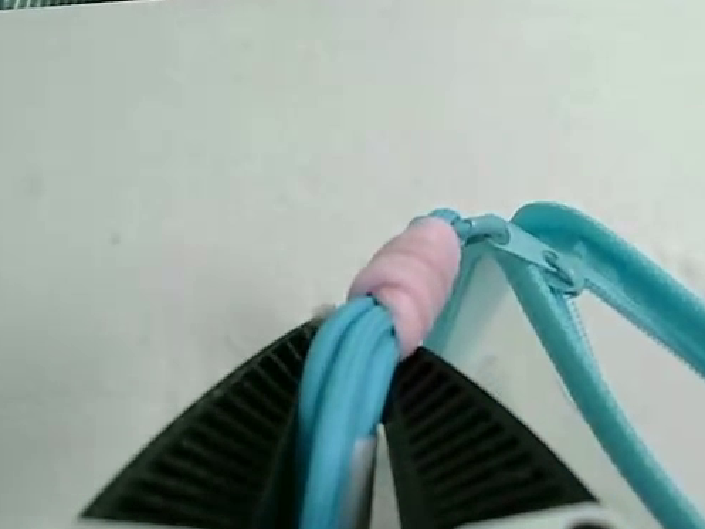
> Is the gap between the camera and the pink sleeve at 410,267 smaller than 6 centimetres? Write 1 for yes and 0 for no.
0
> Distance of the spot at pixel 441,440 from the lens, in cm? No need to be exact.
About 9 centimetres.
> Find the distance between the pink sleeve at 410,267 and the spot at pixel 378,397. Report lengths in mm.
Looks like 29 millimetres.
